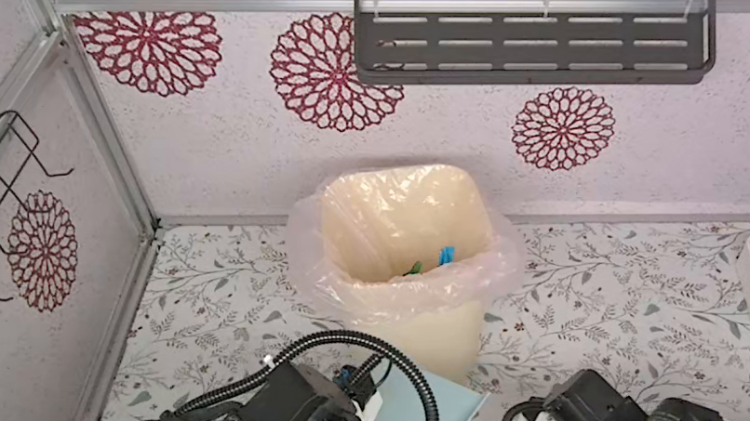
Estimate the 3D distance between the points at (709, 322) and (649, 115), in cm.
34.7
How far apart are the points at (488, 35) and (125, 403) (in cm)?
73.6
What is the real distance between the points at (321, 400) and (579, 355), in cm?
65.2
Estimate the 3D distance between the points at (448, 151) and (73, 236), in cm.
60.0
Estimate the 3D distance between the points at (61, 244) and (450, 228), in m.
0.574
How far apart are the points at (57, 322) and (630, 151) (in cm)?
93.9
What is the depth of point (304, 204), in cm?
90.9
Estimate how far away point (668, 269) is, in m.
1.177
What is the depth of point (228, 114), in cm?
110.5
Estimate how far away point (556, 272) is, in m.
1.165
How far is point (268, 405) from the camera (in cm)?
48.0
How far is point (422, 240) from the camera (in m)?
0.964
